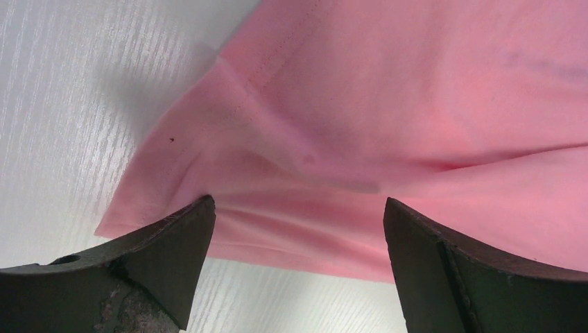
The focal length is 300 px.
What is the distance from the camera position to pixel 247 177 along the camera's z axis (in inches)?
5.99

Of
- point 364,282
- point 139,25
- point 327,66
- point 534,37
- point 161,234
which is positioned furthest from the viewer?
point 364,282

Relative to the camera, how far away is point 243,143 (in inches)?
5.72

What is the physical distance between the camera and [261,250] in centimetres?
17.6

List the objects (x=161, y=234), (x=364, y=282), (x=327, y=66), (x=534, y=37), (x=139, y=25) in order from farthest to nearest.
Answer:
(x=364, y=282) → (x=534, y=37) → (x=327, y=66) → (x=139, y=25) → (x=161, y=234)

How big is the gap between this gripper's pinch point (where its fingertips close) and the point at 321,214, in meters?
0.031

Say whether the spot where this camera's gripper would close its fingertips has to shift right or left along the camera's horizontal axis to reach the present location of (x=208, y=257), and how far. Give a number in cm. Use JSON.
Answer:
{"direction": "left", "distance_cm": 4.9}

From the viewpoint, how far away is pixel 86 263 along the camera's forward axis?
68mm

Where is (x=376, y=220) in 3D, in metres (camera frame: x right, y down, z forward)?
(0.048, 0.032, 0.187)

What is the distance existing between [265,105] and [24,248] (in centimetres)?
12.8

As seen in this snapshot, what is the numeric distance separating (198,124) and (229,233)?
0.062 metres

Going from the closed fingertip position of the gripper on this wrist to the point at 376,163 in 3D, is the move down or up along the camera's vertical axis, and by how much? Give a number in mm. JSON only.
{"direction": "up", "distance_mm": 21}

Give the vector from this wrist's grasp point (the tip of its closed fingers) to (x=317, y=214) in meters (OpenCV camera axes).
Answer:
(0.012, 0.009, 0.025)

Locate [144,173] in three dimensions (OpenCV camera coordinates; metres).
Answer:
(-0.071, 0.002, 0.137)

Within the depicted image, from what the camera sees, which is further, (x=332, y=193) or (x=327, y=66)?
(x=332, y=193)

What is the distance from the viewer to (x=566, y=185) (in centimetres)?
24.3

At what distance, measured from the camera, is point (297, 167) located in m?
0.157

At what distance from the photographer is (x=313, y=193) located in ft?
0.553

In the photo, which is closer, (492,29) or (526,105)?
(492,29)

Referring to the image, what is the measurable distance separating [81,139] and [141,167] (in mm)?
26

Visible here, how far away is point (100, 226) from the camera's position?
141 millimetres

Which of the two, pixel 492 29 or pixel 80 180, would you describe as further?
pixel 492 29

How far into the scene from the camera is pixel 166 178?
142 millimetres

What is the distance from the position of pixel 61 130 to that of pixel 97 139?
1.3 centimetres

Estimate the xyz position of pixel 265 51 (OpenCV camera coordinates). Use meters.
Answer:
(-0.015, -0.052, 0.132)

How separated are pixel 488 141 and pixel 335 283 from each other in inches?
5.44

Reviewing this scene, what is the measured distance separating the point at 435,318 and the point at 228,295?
0.127 m
